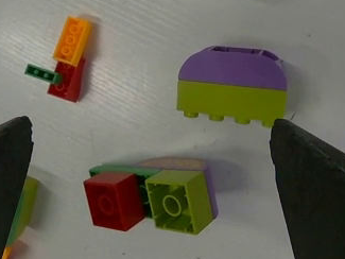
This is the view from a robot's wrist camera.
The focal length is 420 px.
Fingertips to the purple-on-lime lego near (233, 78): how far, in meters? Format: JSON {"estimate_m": 0.105}
